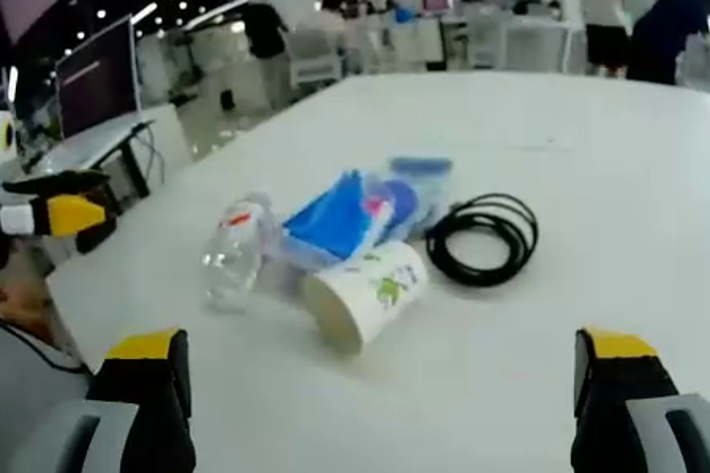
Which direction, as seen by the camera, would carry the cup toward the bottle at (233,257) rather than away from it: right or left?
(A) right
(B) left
B
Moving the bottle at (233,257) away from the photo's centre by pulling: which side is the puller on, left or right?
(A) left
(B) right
A
